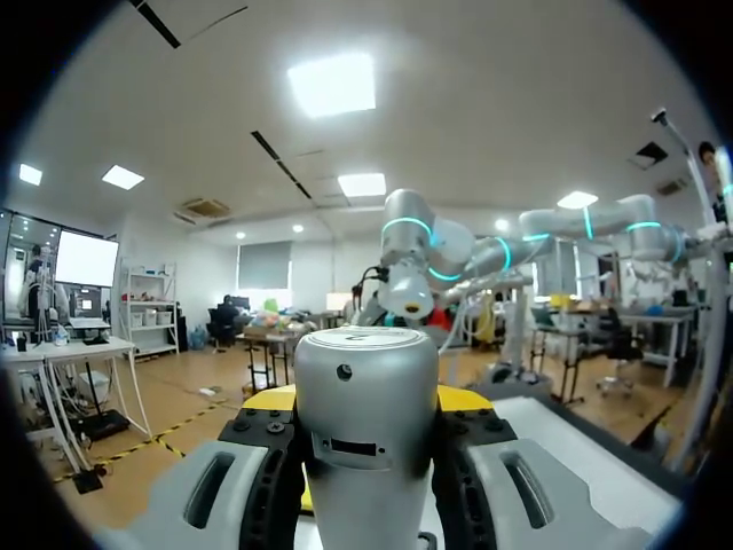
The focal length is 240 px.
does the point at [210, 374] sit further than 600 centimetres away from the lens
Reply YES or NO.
NO.
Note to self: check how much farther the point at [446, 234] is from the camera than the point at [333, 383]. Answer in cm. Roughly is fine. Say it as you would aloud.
Forty-three centimetres.
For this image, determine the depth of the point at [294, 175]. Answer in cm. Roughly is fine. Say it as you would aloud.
Two hundred eighty-two centimetres.
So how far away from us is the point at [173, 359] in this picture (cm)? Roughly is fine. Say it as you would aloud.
Three hundred one centimetres.
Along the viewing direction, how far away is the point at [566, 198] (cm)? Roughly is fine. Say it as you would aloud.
Three hundred centimetres.
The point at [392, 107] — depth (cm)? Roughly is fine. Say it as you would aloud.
One hundred sixty-nine centimetres.
